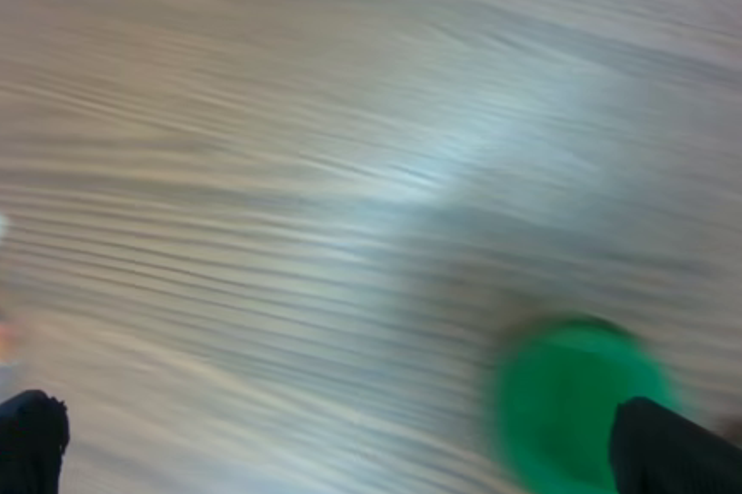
Is the round green lid inside 2 in of the manipulator's finger tips? -> No.
